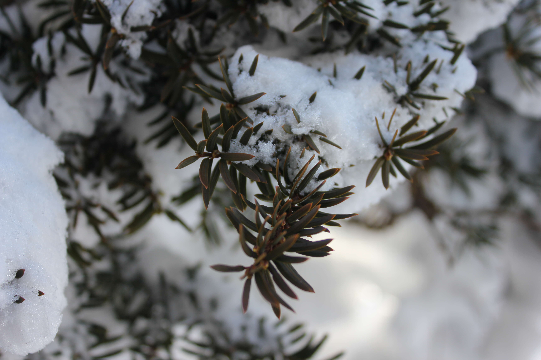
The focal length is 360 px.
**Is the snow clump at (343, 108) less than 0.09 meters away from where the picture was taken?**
No.

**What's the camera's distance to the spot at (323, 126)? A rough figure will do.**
Roughly 17 centimeters.

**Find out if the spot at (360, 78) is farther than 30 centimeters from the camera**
No.

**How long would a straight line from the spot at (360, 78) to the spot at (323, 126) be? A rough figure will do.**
Close to 4 centimeters.

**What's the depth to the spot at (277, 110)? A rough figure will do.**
The spot at (277, 110) sits about 17 centimeters away.

